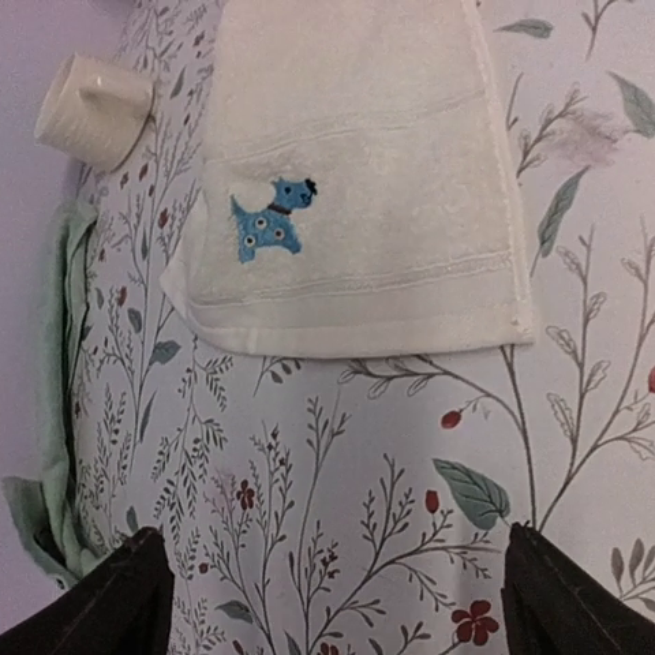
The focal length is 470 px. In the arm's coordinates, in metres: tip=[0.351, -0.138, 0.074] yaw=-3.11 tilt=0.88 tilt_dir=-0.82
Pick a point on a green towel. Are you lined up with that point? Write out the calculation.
Green towel: pixel (41, 504)
Spot straight below the gripper: (467, 499)
Error right in the picture ≈ -0.340 m
Error up in the picture ≈ -0.058 m
Picture right, in the arm's axes = (cos(yaw), sin(yaw)) = (cos(-3.11), sin(-3.11)) = (-1.000, -0.032)
Picture up, in the arm's axes = (-sin(yaw), cos(yaw)) = (0.032, -1.000)
Move = error right × picture right + error up × picture up = -0.340 × (-1.000, -0.032) + (-0.058) × (0.032, -1.000) = (0.338, 0.069) m
Goal = tip + move = (0.351, -0.138) + (0.338, 0.069) = (0.689, -0.069) m
Length of the move = √(0.338² + 0.069²) = 0.345 m
Lined up (within 0.02 m)? 0.345 ≥ 0.02, so no
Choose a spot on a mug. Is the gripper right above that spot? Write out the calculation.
Mug: pixel (96, 109)
Spot straight below the gripper: (467, 499)
Error right in the picture ≈ -0.277 m
Error up in the picture ≈ 0.270 m
Picture right, in the arm's axes = (cos(yaw), sin(yaw)) = (cos(-3.11), sin(-3.11)) = (-1.000, -0.032)
Picture up, in the arm's axes = (-sin(yaw), cos(yaw)) = (0.032, -1.000)
Move = error right × picture right + error up × picture up = -0.277 × (-1.000, -0.032) + 0.270 × (0.032, -1.000) = (0.286, -0.261) m
Goal = tip + move = (0.351, -0.138) + (0.286, -0.261) = (0.637, -0.399) m
Length of the move = √(0.286² + (-0.261)²) = 0.387 m
Lined up (within 0.02 m)? 0.387 ≥ 0.02, so no
